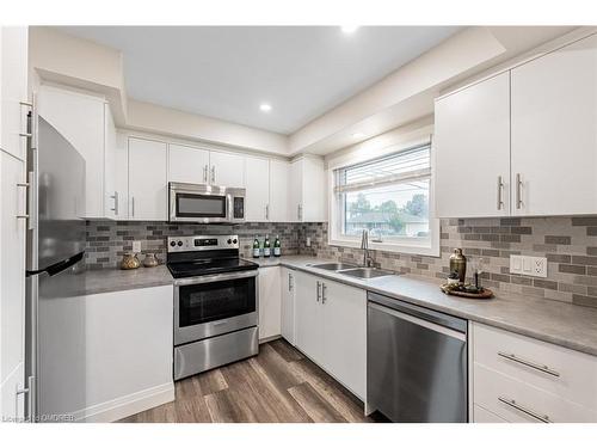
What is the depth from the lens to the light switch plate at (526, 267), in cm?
141.8
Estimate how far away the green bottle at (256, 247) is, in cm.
311.1
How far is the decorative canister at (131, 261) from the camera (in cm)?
226.4
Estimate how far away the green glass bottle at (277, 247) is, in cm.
327.0
